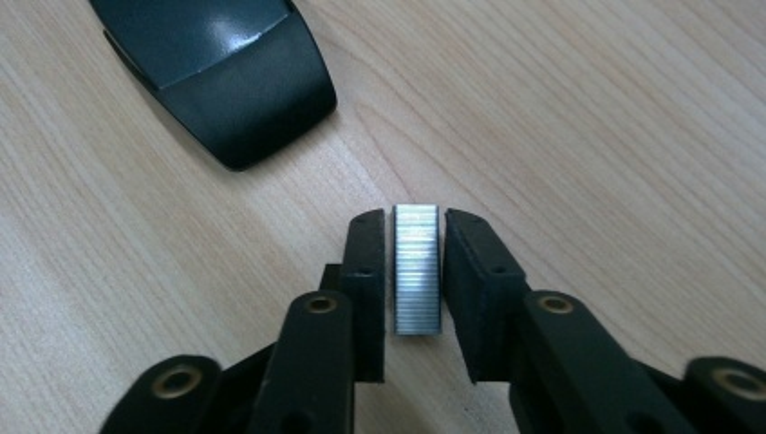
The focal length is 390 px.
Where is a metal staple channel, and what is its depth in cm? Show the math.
Position in the image: (416, 217)
Endpoints: (417, 205), (417, 333)
Span in pixels = 333 - 205 = 128 px
Actual span ~ 3.1 cm
Depth = focal length * actual span / span in pixels = 390 * 3.1 / 128 = 9.4 cm
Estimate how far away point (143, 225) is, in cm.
11.2
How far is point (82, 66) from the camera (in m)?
0.123
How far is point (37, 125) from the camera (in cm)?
11.8
